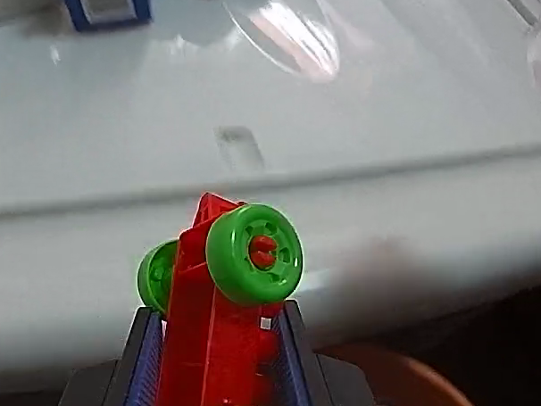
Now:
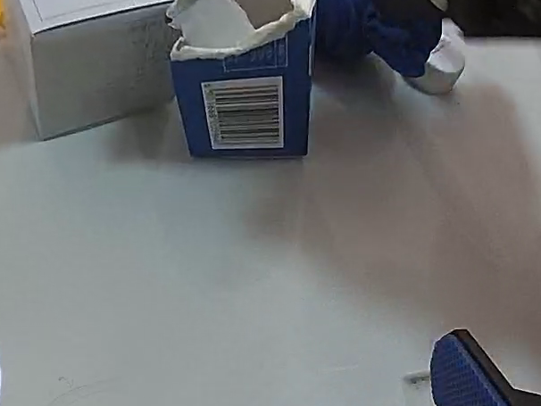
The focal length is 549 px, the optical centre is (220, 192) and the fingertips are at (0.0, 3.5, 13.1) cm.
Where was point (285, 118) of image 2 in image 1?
out of view
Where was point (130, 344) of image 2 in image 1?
[31, 129]
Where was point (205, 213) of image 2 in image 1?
[85, 60]
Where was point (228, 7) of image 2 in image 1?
out of view
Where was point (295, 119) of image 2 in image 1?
out of view
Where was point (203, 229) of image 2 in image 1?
[83, 68]
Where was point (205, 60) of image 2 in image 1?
out of view
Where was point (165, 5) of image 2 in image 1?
out of view
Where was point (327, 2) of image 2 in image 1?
out of view
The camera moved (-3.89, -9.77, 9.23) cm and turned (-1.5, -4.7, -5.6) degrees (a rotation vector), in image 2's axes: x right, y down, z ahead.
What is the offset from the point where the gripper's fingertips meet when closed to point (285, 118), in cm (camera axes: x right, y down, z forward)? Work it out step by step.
Match in image 1: out of view, so can't triangulate
Estimated depth ≈ 20.5 cm
Right of the camera = (x - centre x) × depth / focal length = (285 - 220) × 20.5 / 549 = 2.4 cm
Down from the camera = (y - centre y) × depth / focal length = (118 - 192) × 20.5 / 549 = -2.8 cm
From the fingertips = (right, down, depth) - fingertips = (2.4, -2.8, 20.5) - (0.0, 3.5, 13.1) = (2.4, -6.3, 7.4) cm
If I closed now, would that point be between the fingertips? no
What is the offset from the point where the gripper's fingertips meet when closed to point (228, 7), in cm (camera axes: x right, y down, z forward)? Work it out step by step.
Match in image 1: out of view, so can't triangulate
Estimated depth ≈ 17.9 cm
Right of the camera ≈ 0.3 cm
Down from the camera ≈ -6.3 cm
From the fingertips = (right, down, depth) - fingertips = (0.3, -6.3, 17.9) - (0.0, 3.5, 13.1) = (0.3, -9.8, 4.8) cm
If I closed now, would that point be between the fingertips? no
